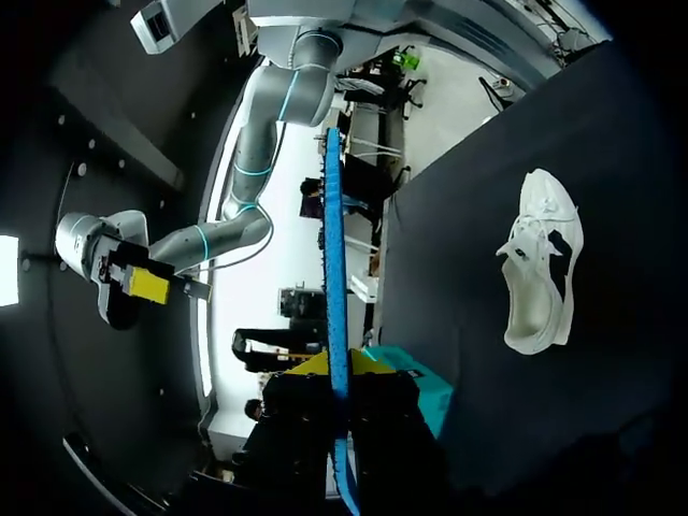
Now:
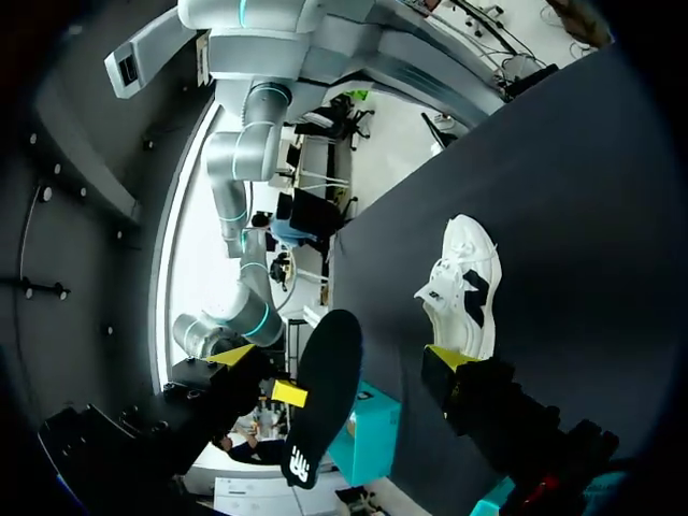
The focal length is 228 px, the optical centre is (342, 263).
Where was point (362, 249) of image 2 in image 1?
[421, 212]
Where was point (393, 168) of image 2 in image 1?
[445, 139]
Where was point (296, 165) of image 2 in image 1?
[346, 132]
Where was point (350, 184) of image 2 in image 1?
[403, 153]
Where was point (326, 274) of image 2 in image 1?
[376, 243]
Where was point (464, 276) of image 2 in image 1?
[549, 237]
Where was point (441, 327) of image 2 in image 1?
[520, 296]
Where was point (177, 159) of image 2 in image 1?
[222, 128]
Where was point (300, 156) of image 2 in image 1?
[350, 124]
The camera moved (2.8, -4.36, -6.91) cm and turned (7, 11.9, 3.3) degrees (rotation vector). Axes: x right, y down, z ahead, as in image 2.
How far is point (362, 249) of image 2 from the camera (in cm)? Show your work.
Match in image 1: (421, 212)
Lens distortion: small
Without the rotation = (421, 212) rotated by (-7, -11.9, -3.3) degrees = (368, 240)
Shift in y = 240 - 249 = -9 px, too small to triangulate
Depth ≈ 87.3 cm
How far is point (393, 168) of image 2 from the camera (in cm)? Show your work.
Match in image 1: (445, 139)
Lens distortion: too large to triangulate
Depth ≈ 204.3 cm
